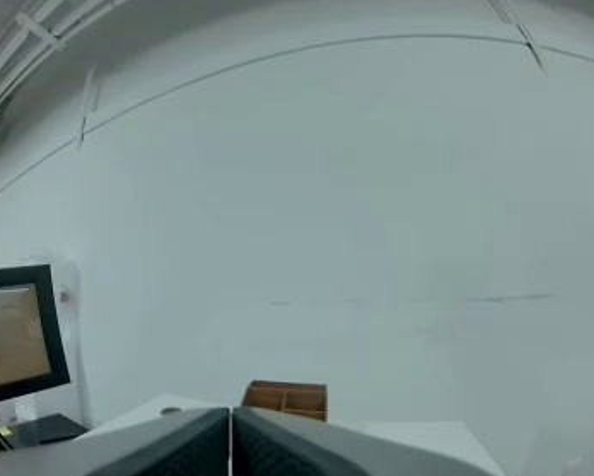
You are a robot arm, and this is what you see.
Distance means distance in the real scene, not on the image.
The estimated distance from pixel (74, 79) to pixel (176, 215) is 181.5cm.
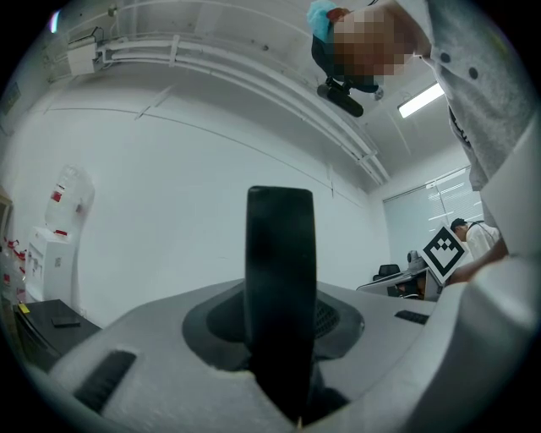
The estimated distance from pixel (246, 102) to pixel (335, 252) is 236.6cm.
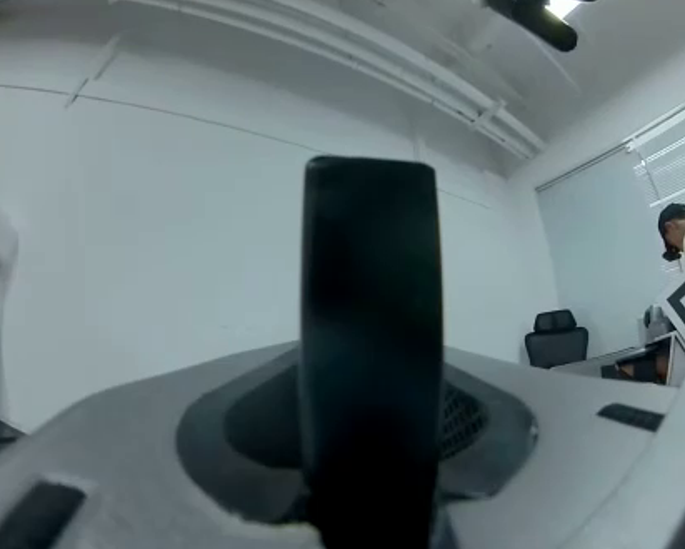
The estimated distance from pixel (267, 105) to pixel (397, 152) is 105.7cm.
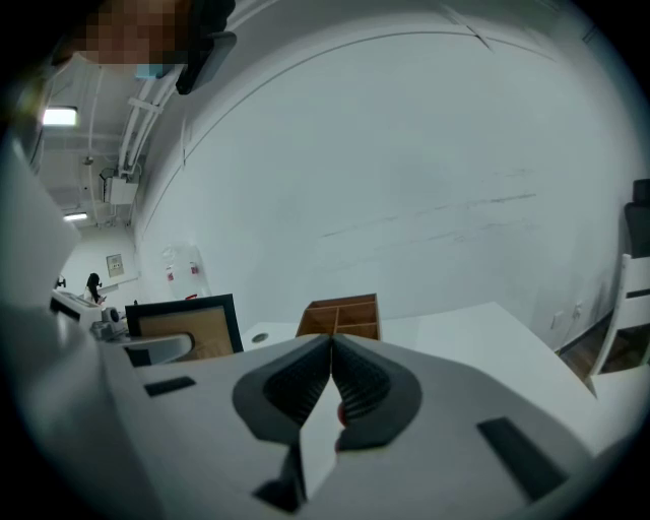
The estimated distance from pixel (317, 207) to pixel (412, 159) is 44.3cm.
